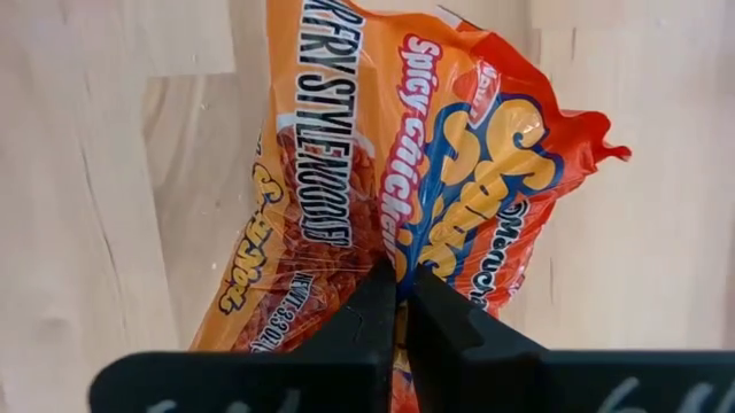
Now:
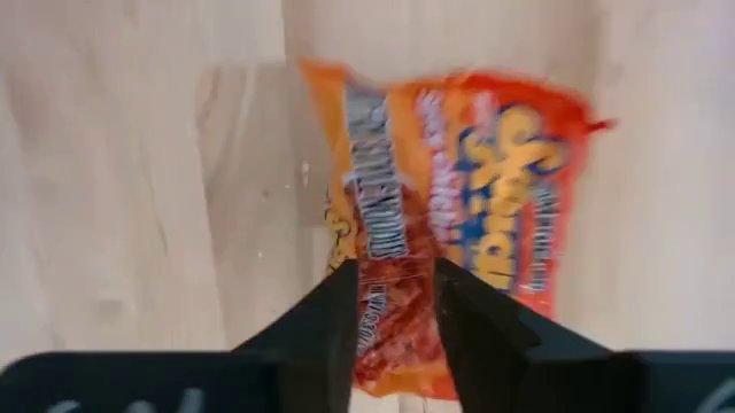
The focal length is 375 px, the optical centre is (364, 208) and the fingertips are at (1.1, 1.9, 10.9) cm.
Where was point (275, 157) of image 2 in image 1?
[226, 167]
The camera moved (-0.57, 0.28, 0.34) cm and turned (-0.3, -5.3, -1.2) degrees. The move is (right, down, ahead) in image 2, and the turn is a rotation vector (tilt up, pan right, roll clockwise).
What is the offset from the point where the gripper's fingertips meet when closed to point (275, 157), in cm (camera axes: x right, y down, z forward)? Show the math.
In image 1: (226, 167)
Lens distortion: small
Corrected for the turn = (226, 167) rotated by (0.3, 5.3, 1.2) degrees = (265, 164)
Disparity in x = 265 - 275 = -10 px
Pixels from centre = 265 - 364 = -99 px
Depth = (focal length * move right - pixels from centre * move ahead) / disparity = (375 * (-0.57) - (-99) * 0.34) / (-10) = (-213.75 - (-33.66)) / (-10) = -180.09 / (-10) = 18.0 cm
Right of the camera = (x - centre x) * depth / focal length = (275 - 364) * 18.0 / 375 = -4.3 cm
Down from the camera = (y - centre y) * depth / focal length = (157 - 208) * 18.0 / 375 = -2.4 cm
From the fingertips = (right, down, depth) - fingertips = (-4.3, -2.4, 18.0) - (1.1, 1.9, 10.9) = (-5.4, -4.3, 7.1) cm
Between the fingers? no
